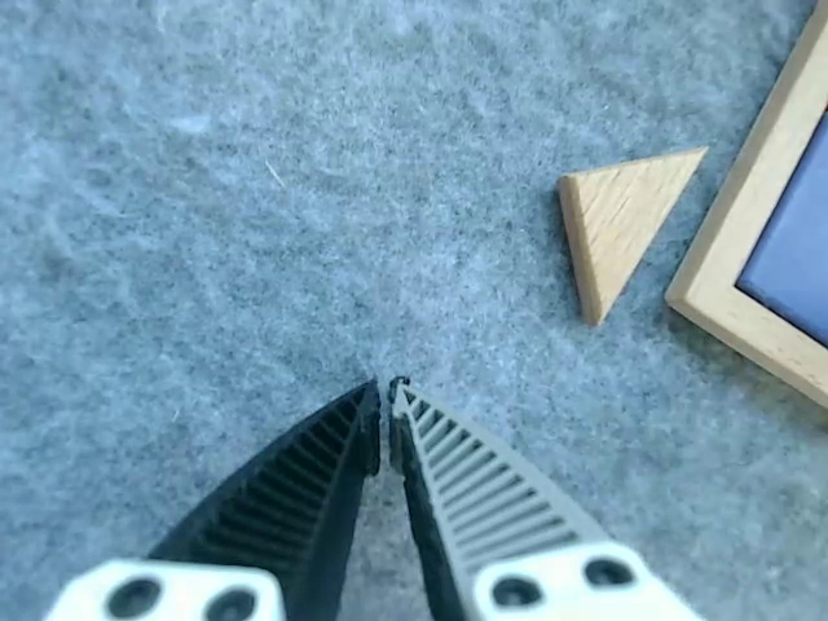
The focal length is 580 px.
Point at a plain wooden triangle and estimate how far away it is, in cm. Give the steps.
Position in the image: (621, 220)
Edge pixels: (559, 182), (652, 239)
Size in the image = √((652 - 559)² + (239 - 182)²) = 109 px
Actual size ≈ 2.4 cm
Distance from the camera = focal length · actual size / size in the image = 580 · 2.4 / 109 = 12.8 cm
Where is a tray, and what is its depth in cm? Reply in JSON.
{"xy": [749, 277], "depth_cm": 13.3}
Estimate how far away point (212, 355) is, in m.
0.12
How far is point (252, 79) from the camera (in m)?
0.12
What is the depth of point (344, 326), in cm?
12.7
